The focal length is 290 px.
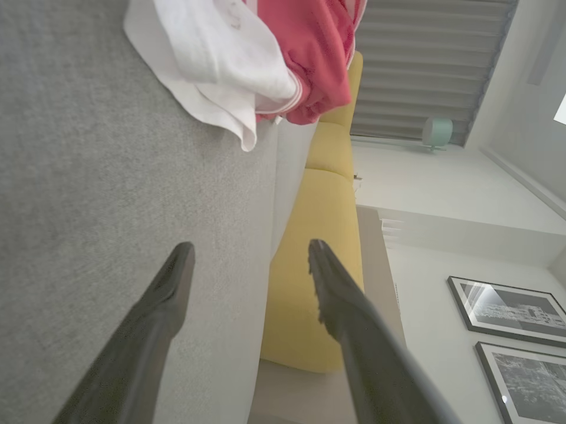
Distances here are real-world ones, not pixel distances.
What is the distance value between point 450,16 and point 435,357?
3289 millimetres

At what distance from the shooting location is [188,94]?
0.15m

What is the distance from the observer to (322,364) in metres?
0.94

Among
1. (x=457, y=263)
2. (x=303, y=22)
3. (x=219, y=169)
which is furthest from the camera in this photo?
(x=457, y=263)

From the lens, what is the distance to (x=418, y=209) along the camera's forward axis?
7.060 ft

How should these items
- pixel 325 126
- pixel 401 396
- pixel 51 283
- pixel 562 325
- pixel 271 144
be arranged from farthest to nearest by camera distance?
pixel 325 126 > pixel 562 325 > pixel 271 144 > pixel 51 283 > pixel 401 396

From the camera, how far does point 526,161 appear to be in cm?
301.5

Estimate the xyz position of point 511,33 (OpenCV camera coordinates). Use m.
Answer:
(2.261, -1.771, 3.065)

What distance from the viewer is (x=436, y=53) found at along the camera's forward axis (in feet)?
10.69

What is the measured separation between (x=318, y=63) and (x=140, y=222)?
15.2 cm

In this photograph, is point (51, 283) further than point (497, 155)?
No

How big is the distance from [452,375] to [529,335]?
0.57 meters

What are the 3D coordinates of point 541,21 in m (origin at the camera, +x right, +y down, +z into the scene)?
(2.503, -1.851, 2.979)

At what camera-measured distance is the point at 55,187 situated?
0.09 metres

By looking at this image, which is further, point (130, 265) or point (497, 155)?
point (497, 155)

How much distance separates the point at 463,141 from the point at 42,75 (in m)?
4.26

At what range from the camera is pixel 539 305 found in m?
1.78

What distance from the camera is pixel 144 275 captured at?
5.69 inches

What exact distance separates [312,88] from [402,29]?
12.080 feet

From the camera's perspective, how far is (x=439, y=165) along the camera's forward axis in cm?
299.9

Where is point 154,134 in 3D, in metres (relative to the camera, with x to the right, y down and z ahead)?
(-0.060, -0.036, 0.130)

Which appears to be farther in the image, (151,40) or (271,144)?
(271,144)
